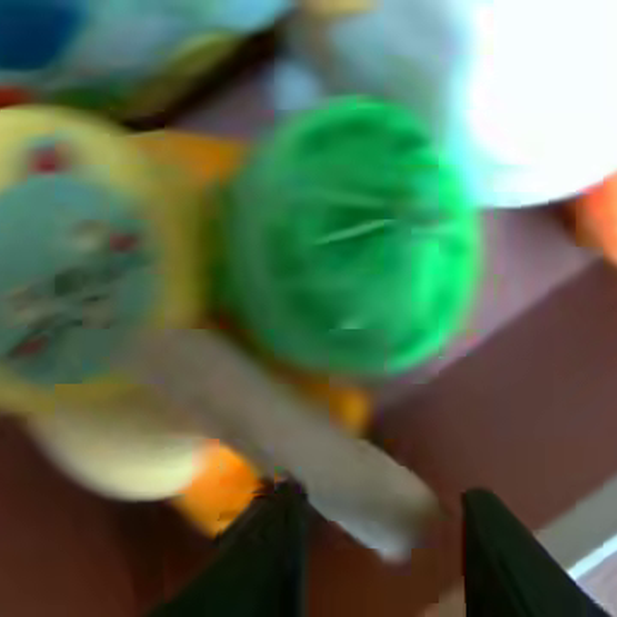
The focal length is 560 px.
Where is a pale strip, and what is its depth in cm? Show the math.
Pixel: (292, 436)
Edges: (140, 337), (424, 540)
Span in the image = √((424 − 140)² + (540 − 337)²) = 349 px
Real span ≈ 6.4 cm
Distance = focal length × real span ÷ span in the image = 560 × 6.4 ÷ 349 = 10.3 cm
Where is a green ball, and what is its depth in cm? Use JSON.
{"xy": [347, 232], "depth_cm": 9.9}
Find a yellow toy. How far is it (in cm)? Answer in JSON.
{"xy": [40, 257], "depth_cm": 10.0}
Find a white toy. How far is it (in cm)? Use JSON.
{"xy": [573, 86], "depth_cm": 10.6}
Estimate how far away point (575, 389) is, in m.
0.154
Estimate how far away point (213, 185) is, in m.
0.111
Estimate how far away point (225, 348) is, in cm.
10.6
